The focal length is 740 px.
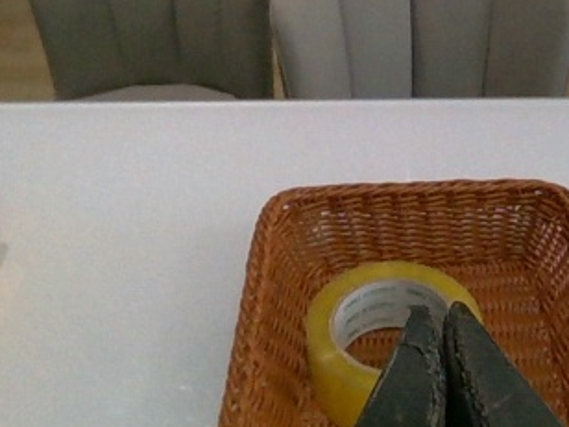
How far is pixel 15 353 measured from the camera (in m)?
0.576

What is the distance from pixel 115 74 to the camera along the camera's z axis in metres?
1.511

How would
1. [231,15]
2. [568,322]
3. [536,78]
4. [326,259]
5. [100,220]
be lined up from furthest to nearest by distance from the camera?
[231,15] > [536,78] > [100,220] > [326,259] > [568,322]

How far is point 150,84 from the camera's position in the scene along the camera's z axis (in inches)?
59.33

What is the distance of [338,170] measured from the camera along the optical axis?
724mm

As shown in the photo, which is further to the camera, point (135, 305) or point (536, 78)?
point (536, 78)

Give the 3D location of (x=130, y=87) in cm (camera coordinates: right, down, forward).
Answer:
(-30.4, -25.4, 150.6)

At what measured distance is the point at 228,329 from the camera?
565 mm

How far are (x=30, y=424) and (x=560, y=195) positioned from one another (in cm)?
40.4

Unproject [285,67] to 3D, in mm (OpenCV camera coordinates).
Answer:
(2, -204, 1023)

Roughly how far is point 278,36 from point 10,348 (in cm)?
57.9

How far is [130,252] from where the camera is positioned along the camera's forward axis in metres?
0.654

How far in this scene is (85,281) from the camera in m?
0.630

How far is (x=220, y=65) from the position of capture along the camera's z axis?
138.8 centimetres

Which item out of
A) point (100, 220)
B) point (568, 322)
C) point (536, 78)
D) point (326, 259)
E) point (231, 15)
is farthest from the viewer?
point (231, 15)

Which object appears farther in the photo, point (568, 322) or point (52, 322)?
point (52, 322)

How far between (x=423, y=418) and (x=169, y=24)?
1424 millimetres

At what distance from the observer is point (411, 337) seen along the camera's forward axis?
0.090 metres

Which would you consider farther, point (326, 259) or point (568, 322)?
point (326, 259)

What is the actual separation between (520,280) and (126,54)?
3.668 feet

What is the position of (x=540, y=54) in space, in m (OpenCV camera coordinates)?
(0.367, -0.228, 1.008)

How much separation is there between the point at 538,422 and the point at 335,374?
0.372 meters

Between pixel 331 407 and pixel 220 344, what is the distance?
0.124 metres
